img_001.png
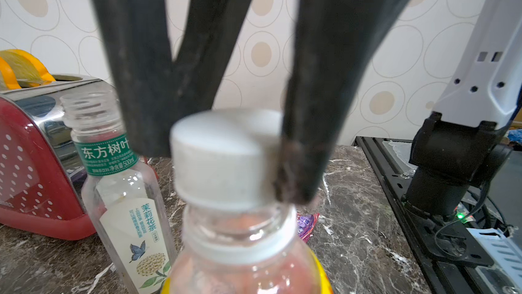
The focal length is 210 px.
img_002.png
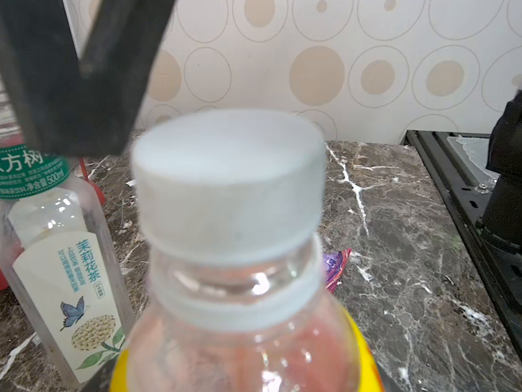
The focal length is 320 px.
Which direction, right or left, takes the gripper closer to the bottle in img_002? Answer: left
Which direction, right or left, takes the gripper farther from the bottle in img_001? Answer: right
